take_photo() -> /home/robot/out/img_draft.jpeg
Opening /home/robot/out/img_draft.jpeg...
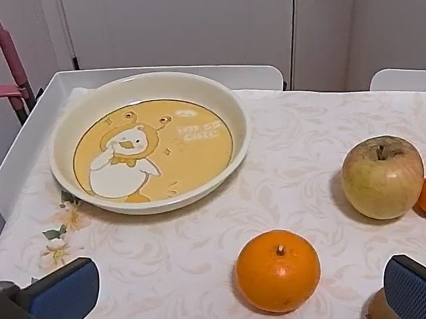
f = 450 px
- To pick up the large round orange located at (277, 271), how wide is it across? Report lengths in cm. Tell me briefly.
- 5.8 cm wide.
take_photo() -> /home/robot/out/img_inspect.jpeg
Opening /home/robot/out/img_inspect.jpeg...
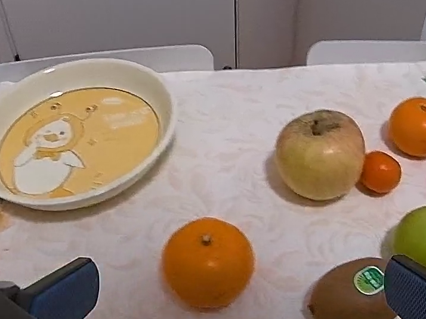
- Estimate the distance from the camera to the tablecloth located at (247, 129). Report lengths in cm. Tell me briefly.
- The camera is 41.7 cm from the tablecloth located at (247, 129).
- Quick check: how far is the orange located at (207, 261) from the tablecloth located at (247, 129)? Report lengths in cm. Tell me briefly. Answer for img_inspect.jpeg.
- roughly 17.8 cm
